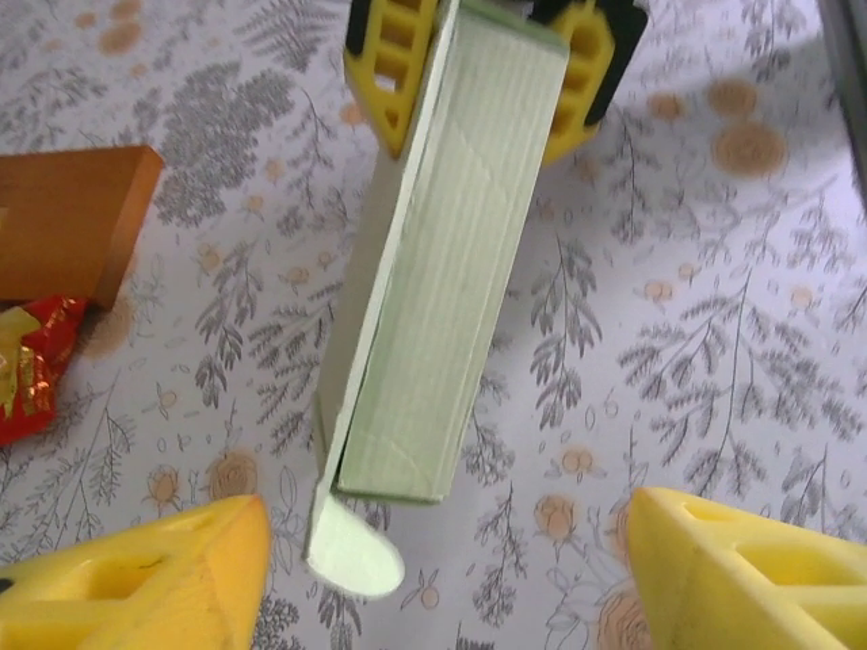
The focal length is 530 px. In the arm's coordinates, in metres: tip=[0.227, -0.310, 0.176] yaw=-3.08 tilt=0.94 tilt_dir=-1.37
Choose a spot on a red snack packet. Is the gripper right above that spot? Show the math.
Red snack packet: at (37, 331)
Spot straight below the gripper: (514, 563)
Offset right in the image ≈ -0.253 m
Offset up in the image ≈ 0.122 m
Image right, in the arm's axes = (cos(yaw), sin(yaw)) = (cos(-3.08), sin(-3.08)) = (-0.998, -0.062)
Image up, in the arm's axes = (-sin(yaw), cos(yaw)) = (0.062, -0.998)
Move = offset right * image right + offset up * image up = -0.253 * (-0.998, -0.062) + 0.122 * (0.062, -0.998) = (0.260, -0.106) m
Goal = tip + move = (0.227, -0.310) + (0.260, -0.106) = (0.487, -0.416) m
Length of the move = sqrt(0.260^2 + (-0.106)^2) = 0.281 m
Lined up (within 0.02 m)? 0.281 >= 0.02, so no
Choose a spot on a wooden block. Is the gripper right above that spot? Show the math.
Wooden block: at (73, 209)
Spot straight below the gripper: (514, 563)
Offset right in the image ≈ -0.270 m
Offset up in the image ≈ 0.217 m
Image right, in the arm's axes = (cos(yaw), sin(yaw)) = (cos(-3.08), sin(-3.08)) = (-0.998, -0.062)
Image up, in the arm's axes = (-sin(yaw), cos(yaw)) = (0.062, -0.998)
Move = offset right * image right + offset up * image up = -0.270 * (-0.998, -0.062) + 0.217 * (0.062, -0.998) = (0.283, -0.200) m
Goal = tip + move = (0.227, -0.310) + (0.283, -0.200) = (0.510, -0.510) m
Length of the move = sqrt(0.283^2 + (-0.200)^2) = 0.347 m
Lined up (within 0.02 m)? 0.347 >= 0.02, so no
